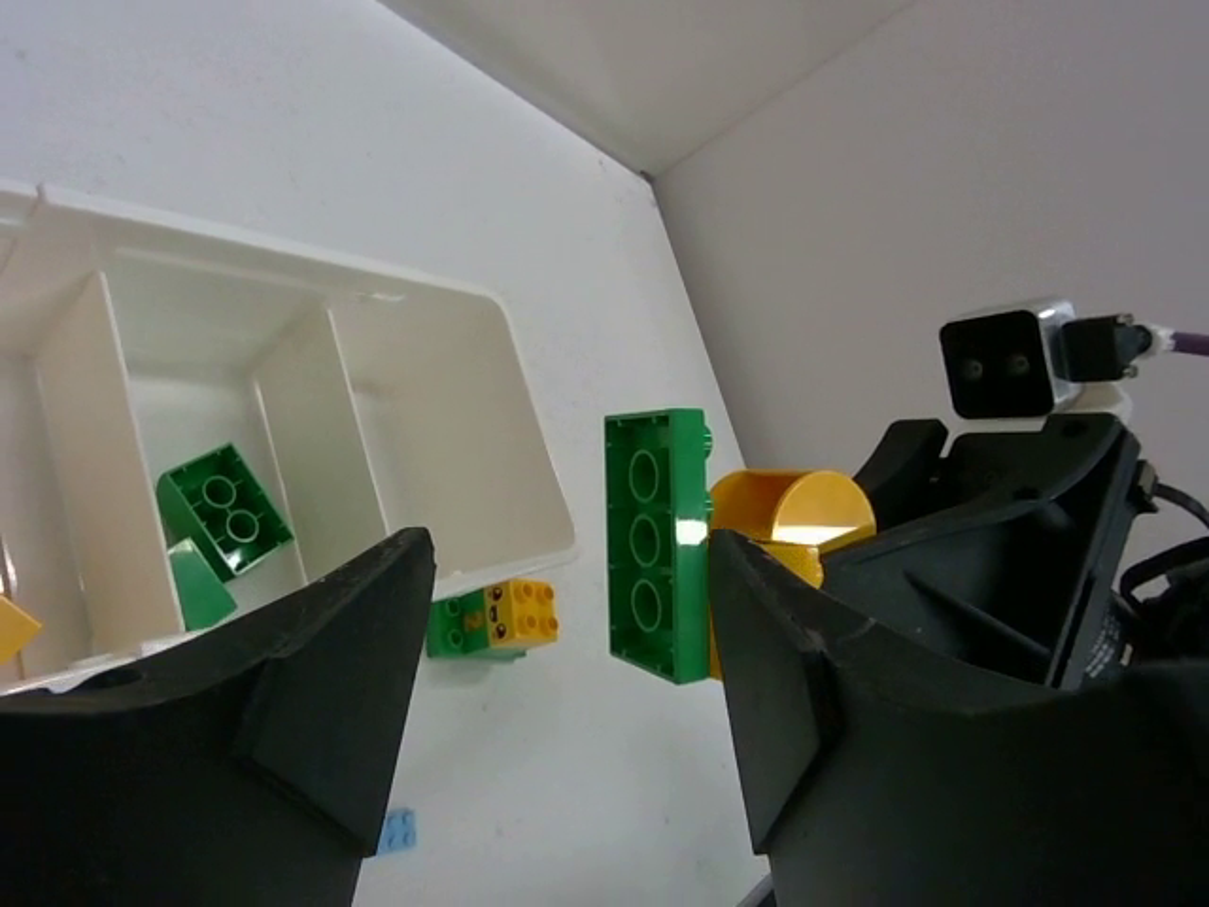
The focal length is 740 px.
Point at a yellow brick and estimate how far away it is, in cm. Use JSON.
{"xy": [522, 618], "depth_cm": 36.4}
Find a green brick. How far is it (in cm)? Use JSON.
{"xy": [656, 452], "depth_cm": 17.7}
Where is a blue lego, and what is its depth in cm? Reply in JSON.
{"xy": [397, 839], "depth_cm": 31.9}
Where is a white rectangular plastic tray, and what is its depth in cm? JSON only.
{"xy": [165, 339], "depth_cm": 29.3}
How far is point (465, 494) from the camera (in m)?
0.38
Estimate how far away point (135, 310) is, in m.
0.27
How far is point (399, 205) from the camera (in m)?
0.48
